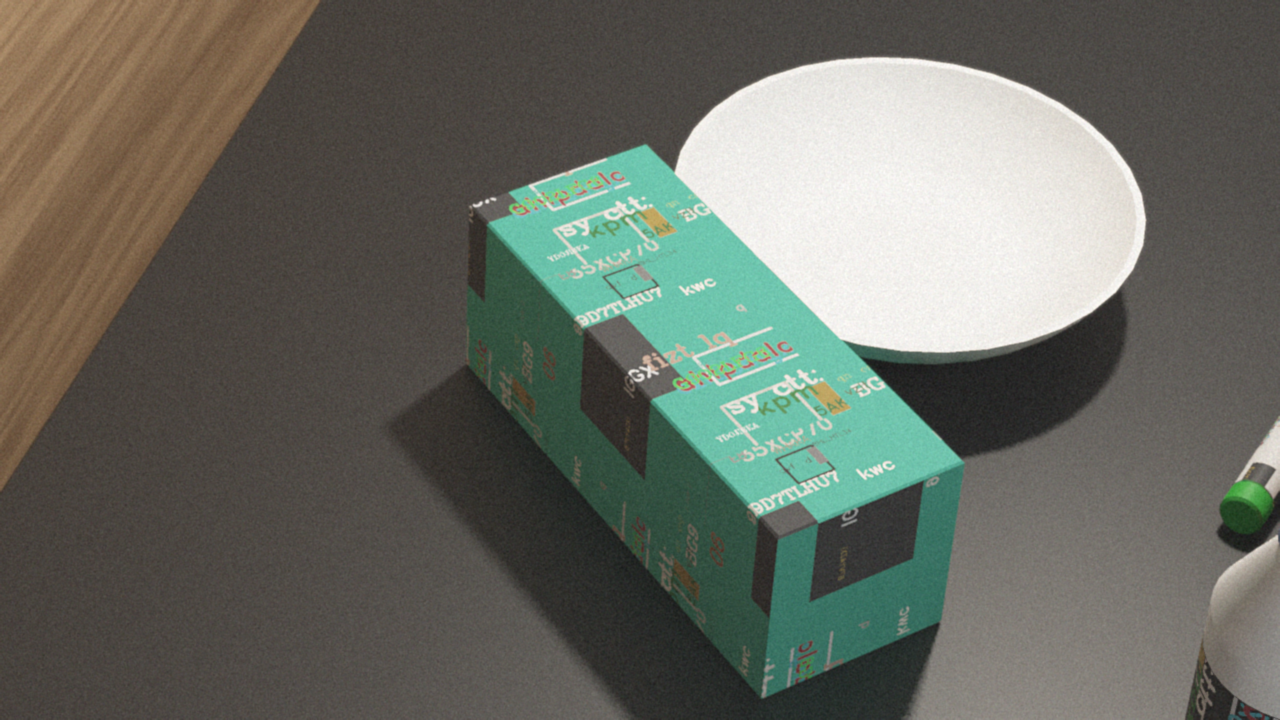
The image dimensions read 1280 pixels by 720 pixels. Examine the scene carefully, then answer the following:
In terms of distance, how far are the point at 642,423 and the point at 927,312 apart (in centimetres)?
17.4

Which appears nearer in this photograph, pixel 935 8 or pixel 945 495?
pixel 945 495

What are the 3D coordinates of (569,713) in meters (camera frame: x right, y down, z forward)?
(-0.022, 0.112, 1.142)

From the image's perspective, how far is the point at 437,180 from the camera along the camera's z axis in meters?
1.345

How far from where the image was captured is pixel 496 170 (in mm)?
1351

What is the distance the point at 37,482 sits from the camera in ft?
3.969

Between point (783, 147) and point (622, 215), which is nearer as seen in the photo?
point (622, 215)

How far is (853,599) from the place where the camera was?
1.145 m

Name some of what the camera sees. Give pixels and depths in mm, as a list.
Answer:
- bowl (921, 204): 1342 mm

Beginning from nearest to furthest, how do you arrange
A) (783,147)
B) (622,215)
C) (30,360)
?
(622,215) < (783,147) < (30,360)

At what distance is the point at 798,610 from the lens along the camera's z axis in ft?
3.713

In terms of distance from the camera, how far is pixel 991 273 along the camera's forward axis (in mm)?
1313

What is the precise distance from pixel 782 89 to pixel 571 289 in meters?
0.191

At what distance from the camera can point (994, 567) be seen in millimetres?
1202

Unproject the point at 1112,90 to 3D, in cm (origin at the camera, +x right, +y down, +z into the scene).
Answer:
(18.6, -10.6, 141.0)

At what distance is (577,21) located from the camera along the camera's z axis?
4.680 ft

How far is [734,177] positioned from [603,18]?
13.3cm

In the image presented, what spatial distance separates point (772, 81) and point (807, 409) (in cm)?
22.8
